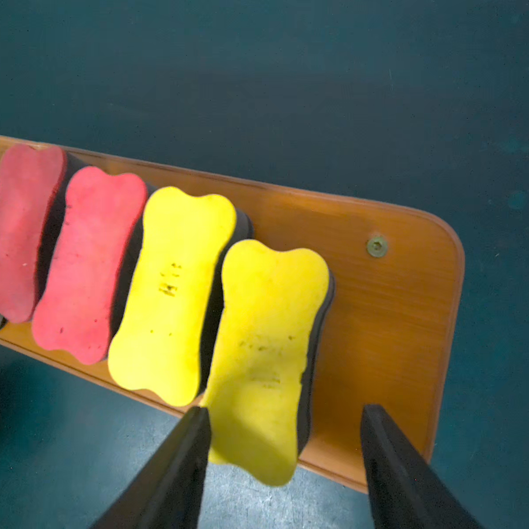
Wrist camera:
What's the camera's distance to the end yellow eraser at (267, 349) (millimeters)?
About 96 mm

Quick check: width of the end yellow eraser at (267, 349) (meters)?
About 0.033 m

